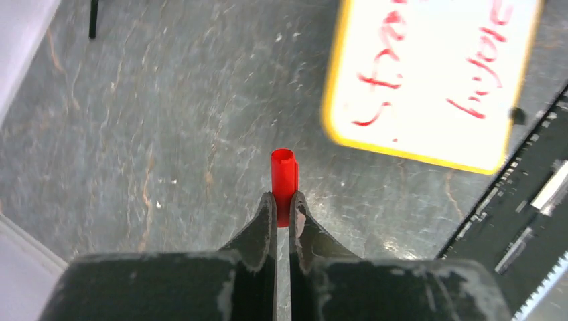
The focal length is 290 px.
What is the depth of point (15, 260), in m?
0.502
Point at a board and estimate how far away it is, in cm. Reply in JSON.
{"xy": [429, 80], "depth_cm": 25.9}
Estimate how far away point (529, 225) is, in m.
0.370
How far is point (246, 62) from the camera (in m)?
0.423
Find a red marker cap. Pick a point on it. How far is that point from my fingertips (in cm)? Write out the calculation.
Where the fingertips would meet: at (284, 197), depth ≈ 14.9 cm
Red marker cap: at (284, 177), depth ≈ 13.1 cm
Forward = object depth − fingertip depth = 13.1 − 14.9 = -1.8 cm
Right of the fingertips ≈ 0.0 cm
Down from the fingertips ≈ -1.1 cm
Distance = √(forward² + right² + down²) = √((-1.8)² + 0.0² + (-1.1)²) = 2.1 cm
